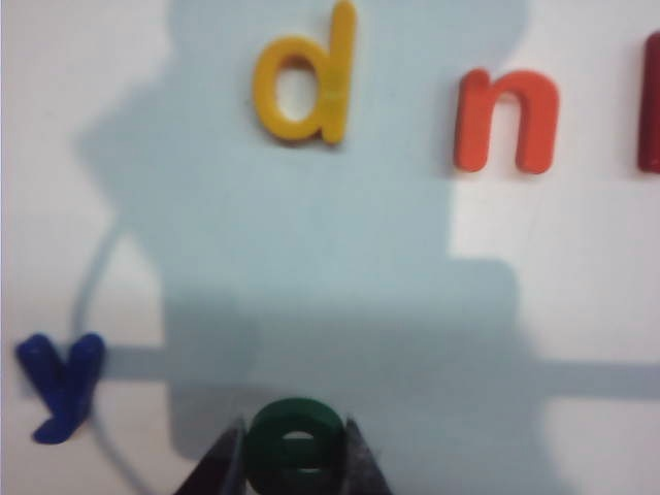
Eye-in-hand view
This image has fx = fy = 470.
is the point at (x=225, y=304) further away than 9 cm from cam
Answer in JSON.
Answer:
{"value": true}
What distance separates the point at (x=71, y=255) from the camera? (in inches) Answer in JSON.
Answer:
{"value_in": 5.0}
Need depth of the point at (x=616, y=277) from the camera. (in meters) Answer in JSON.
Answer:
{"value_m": 0.120}
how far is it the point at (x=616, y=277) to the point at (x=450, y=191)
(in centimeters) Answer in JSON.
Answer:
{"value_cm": 4.8}
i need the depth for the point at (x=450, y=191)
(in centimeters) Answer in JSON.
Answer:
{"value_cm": 11.8}
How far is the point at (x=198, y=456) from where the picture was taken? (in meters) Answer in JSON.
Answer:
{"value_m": 0.139}
